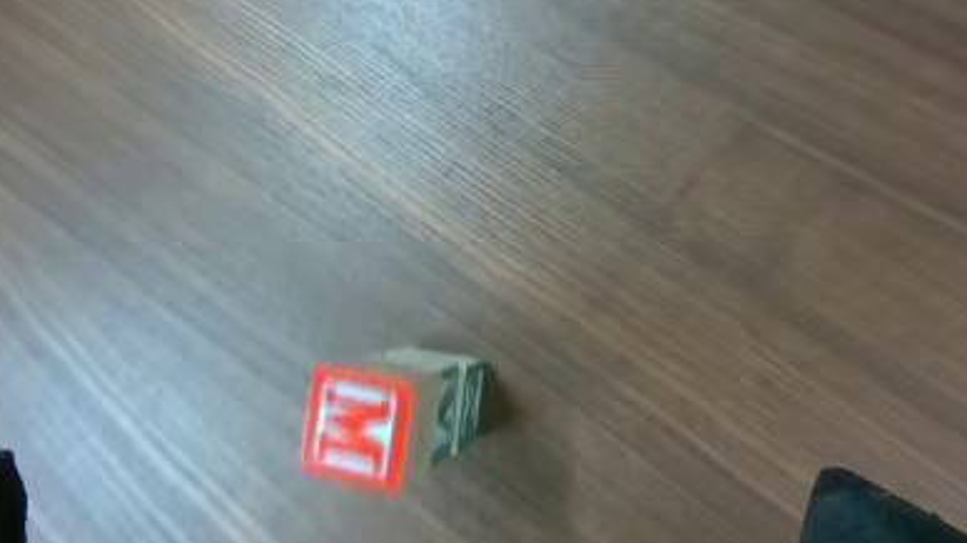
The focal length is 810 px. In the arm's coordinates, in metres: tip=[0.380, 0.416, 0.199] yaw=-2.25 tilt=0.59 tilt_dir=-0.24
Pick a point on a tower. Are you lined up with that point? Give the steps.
Tower: at (370, 424)
Going straight down, the gripper lands at: (575, 362)
Error right in the picture ~ -0.047 m
Error up in the picture ~ -0.011 m
Picture right, in the arm's axes = (cos(yaw), sin(yaw)) = (cos(-2.25), sin(-2.25)) = (-0.628, -0.778)
Picture up, in the arm's axes = (-sin(yaw), cos(yaw)) = (0.778, -0.628)
Move = error right * picture right + error up * picture up = -0.047 * (-0.628, -0.778) + (-0.011) * (0.778, -0.628) = (0.021, 0.043) m
Target = tip + move = (0.380, 0.416) + (0.021, 0.043) = (0.401, 0.459) m
Distance to move = sqrt(0.021**2 + 0.043**2) = 0.048 m
Lined up (within 0.02 m)? 0.048 >= 0.02, so no
